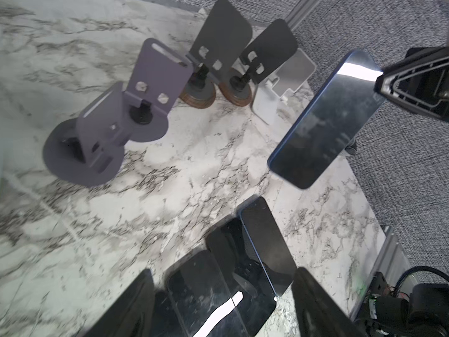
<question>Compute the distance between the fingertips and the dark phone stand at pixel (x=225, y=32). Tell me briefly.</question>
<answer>Something like 0.32 m.</answer>
